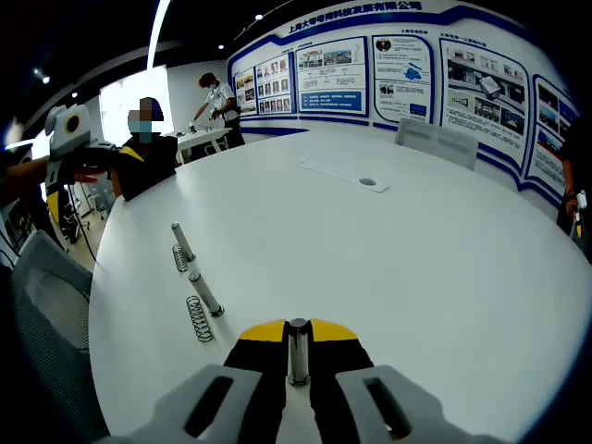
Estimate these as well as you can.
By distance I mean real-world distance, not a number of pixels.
How far is it from the spot at <226, 240> over to the spot at <298, 102>? About 292.7 cm.
How far is it from the spot at <326, 296> over to the spot at <278, 254>? About 8.4 cm.
How far is it from the spot at <159, 255> over to the spot at <240, 103>? About 448.5 cm.
Range to the spot at <159, 255>? Depth: 24.7 cm.
Which has more distance from the camera: the spot at <298, 102> or the spot at <326, 296>? The spot at <298, 102> is further away.
quick check: the spot at <240, 103> or the spot at <244, 247> closer to cam? The spot at <244, 247>.
What distance is the spot at <278, 254> from the camera at? Roughly 24.2 cm.
the depth at the spot at <226, 240>? Approximately 27.0 cm.
